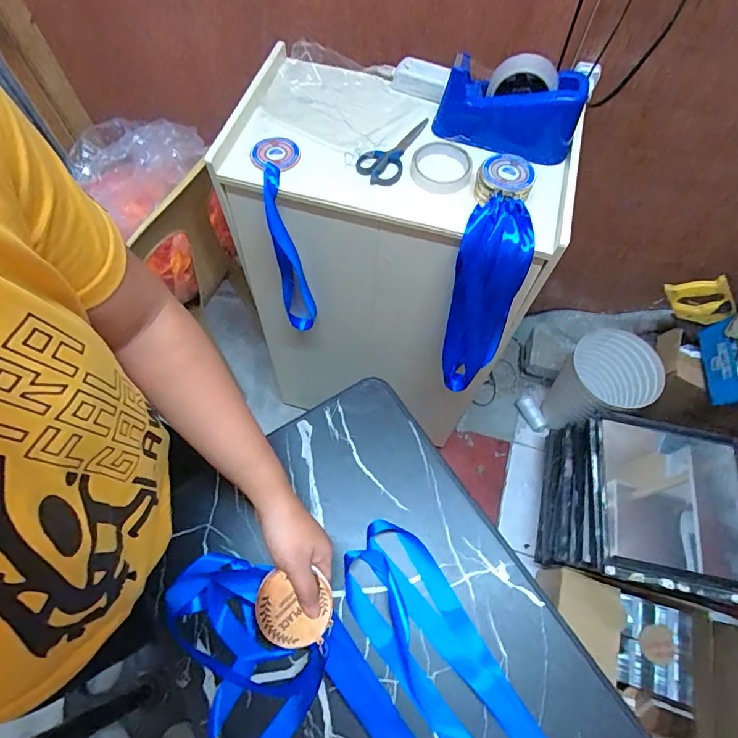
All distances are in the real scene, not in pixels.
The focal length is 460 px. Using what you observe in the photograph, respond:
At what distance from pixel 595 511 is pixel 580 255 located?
72.5cm

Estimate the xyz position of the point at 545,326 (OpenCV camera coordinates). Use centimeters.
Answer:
(57.5, -13.9, 149.5)

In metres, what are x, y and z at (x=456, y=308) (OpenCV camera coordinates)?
(0.145, -0.100, 0.759)

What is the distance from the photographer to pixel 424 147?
73.7cm

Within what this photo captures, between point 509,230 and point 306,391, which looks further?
point 306,391

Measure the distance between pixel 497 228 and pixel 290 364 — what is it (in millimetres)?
715

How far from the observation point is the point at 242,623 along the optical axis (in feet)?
1.736

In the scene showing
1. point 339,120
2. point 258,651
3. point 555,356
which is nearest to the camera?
point 258,651

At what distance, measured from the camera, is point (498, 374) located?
1.541 meters

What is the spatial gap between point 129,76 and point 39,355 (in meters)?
1.237

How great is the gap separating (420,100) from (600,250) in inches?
30.15

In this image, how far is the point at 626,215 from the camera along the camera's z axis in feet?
3.874

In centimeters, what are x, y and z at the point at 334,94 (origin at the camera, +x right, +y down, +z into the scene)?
(-6.0, -47.6, 79.6)

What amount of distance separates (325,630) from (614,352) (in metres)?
0.994

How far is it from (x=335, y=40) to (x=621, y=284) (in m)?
1.015

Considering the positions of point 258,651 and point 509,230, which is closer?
point 258,651

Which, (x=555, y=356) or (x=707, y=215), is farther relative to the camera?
(x=555, y=356)

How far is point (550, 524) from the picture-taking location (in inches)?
45.75

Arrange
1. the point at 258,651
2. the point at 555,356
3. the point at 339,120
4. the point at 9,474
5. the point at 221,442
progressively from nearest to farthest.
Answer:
the point at 9,474
the point at 221,442
the point at 258,651
the point at 339,120
the point at 555,356

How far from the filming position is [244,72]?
3.485ft

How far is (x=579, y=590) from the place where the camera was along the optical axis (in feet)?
3.415

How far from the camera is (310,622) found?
0.455 meters

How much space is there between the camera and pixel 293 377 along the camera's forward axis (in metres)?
1.275
